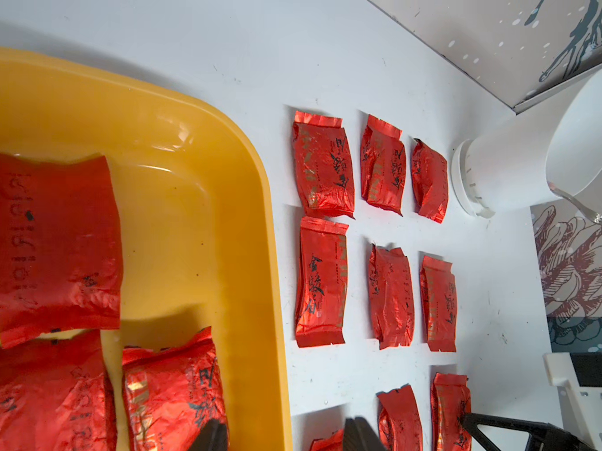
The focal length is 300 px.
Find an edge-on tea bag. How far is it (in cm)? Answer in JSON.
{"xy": [450, 392], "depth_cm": 35.5}
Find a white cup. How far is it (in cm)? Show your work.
Location: (501, 172)
Endpoints: (529, 108), (574, 194)
Size in the image = sqrt((574 - 529)^2 + (194 - 108)^2) = 97 px
Real size ≈ 12.2 cm
Distance from the camera = focal length * real size / size in the image = 300 * 12.2 / 97 = 37.7 cm
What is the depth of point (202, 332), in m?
0.194
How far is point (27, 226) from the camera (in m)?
0.152
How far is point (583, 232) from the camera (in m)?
0.598
